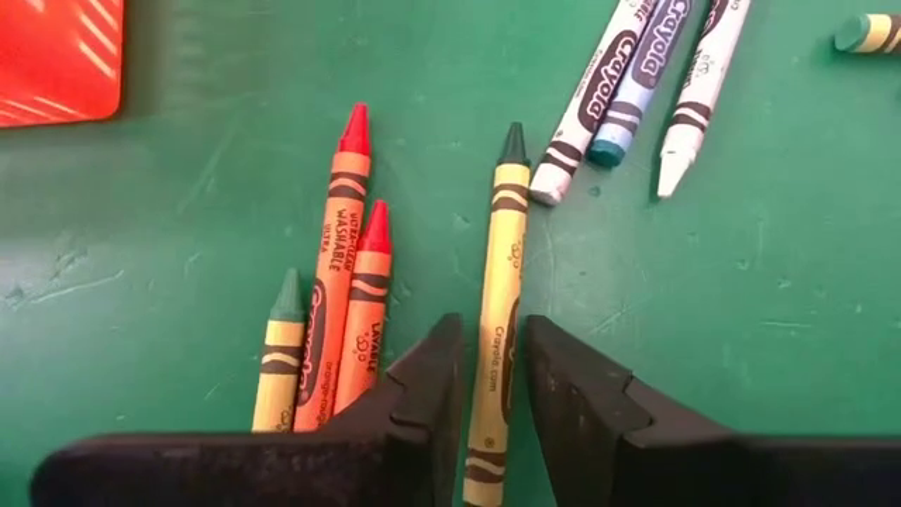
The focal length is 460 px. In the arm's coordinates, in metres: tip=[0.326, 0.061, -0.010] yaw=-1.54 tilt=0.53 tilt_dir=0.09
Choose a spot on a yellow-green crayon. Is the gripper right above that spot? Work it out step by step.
Yellow-green crayon: pixel (496, 297)
Spot straight below the gripper: (496, 337)
Gap right in the image ≈ -0.001 m
Gap up in the image ≈ 0.009 m
Image right, in the arm's axes = (cos(yaw), sin(yaw)) = (cos(-1.54), sin(-1.54)) = (0.031, -1.000)
Image up, in the arm's axes = (-sin(yaw), cos(yaw)) = (1.000, 0.031)
Move = gap right * image right + gap up * image up = -0.001 * (0.031, -1.000) + 0.009 * (1.000, 0.031) = (0.009, 0.001) m
Target = tip + move = (0.326, 0.061) + (0.009, 0.001) = (0.335, 0.062) m
Length of the move = sqrt(0.009^2 + 0.001^2) = 0.009 m
Lined up (within 0.02 m)? 0.009 < 0.02, so yes
